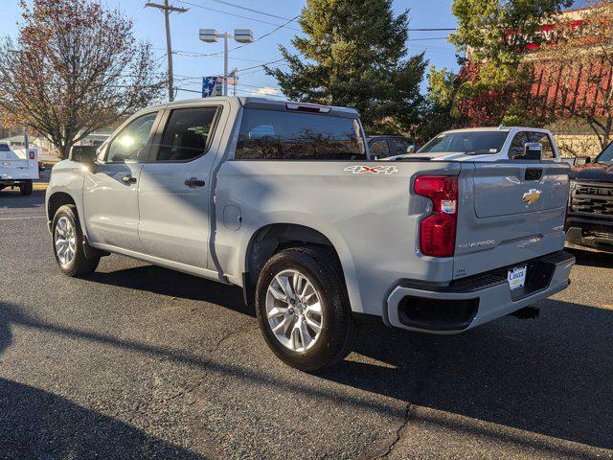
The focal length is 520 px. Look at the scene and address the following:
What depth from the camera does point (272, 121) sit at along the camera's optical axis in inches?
170

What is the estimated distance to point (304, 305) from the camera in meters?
3.47

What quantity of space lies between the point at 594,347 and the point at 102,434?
11.6ft

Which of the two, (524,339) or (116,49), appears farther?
(116,49)

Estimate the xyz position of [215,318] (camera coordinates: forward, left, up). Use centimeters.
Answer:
(454, 80, -77)

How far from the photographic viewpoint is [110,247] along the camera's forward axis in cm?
517

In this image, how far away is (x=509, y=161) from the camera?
343cm

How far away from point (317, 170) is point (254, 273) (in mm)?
1064

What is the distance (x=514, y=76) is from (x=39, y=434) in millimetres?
19791

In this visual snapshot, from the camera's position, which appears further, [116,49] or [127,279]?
[116,49]

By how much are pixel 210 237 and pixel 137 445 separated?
5.78 feet

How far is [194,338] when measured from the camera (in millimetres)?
4055

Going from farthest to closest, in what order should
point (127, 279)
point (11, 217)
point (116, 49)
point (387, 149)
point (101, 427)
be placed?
point (116, 49) → point (387, 149) → point (11, 217) → point (127, 279) → point (101, 427)

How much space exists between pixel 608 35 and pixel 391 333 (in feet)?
46.6

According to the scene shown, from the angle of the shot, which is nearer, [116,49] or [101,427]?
[101,427]

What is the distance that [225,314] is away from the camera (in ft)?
15.3

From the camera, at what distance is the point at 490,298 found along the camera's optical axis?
3.05 metres

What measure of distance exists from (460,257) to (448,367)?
107cm

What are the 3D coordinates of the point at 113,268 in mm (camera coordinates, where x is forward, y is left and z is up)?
(6227, 2310, -464)

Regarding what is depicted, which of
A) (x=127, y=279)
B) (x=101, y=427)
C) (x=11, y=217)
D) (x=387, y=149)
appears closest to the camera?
(x=101, y=427)

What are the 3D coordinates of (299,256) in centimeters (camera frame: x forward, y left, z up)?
(342, 5, -17)

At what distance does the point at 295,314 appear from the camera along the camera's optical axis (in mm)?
3541

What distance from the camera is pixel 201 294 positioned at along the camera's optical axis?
525cm
